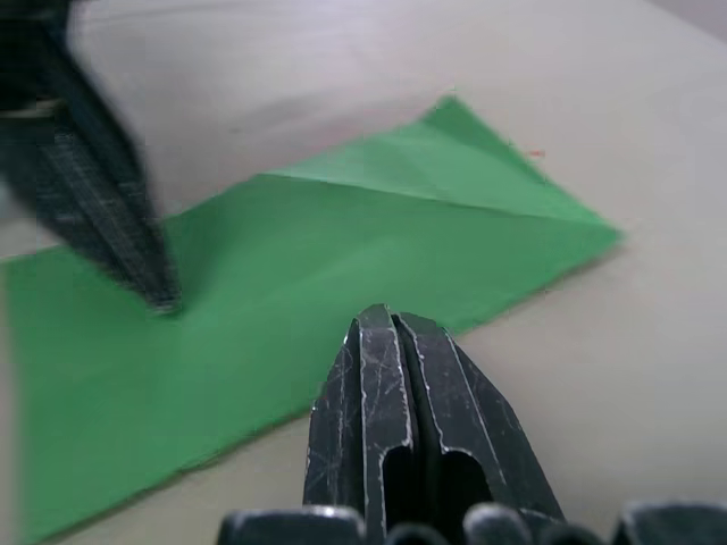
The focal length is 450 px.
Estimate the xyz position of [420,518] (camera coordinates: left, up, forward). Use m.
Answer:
(-0.008, -0.035, 0.063)

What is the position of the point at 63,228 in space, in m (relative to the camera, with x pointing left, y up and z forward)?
(0.073, 0.010, 0.106)

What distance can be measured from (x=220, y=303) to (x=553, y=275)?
89 millimetres

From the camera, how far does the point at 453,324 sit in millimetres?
109

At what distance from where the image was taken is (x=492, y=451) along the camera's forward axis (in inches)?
2.37

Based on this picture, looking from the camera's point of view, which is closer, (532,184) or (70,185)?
(70,185)

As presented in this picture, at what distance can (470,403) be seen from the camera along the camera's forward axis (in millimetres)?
66

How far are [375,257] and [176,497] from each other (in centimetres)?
7.3

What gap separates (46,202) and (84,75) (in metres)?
0.036

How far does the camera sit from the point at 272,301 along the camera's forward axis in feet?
0.374

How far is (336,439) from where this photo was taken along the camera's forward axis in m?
0.062

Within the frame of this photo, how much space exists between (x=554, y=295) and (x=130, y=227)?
0.367ft

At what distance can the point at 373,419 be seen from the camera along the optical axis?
63 mm

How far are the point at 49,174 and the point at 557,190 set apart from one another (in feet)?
0.462

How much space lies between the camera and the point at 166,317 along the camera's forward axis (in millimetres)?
119

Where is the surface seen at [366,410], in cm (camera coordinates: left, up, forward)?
(0.0, -2.0, 6.4)

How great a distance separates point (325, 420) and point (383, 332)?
20mm

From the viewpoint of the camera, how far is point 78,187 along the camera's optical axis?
10.1 cm

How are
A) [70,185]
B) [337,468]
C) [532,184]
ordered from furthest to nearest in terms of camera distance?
[532,184] → [70,185] → [337,468]

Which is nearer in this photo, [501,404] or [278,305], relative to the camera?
[501,404]

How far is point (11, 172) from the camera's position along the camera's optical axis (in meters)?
0.102

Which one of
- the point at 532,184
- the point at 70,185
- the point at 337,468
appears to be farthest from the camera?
the point at 532,184
